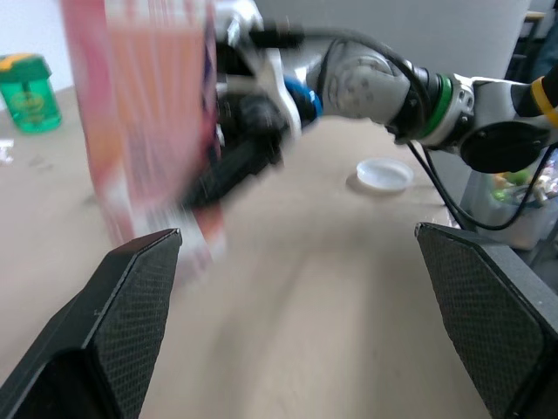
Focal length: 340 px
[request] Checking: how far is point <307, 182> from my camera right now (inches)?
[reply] The depth is 15.5 in.
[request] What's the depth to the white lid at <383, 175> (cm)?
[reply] The camera is 40.8 cm from the white lid at <383, 175>.
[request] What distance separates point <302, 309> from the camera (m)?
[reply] 0.236 m from the camera.
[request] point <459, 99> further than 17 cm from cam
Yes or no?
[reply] Yes.
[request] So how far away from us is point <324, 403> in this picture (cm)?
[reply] Roughly 18.1 cm from the viewpoint.
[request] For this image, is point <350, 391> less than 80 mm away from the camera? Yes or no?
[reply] No.
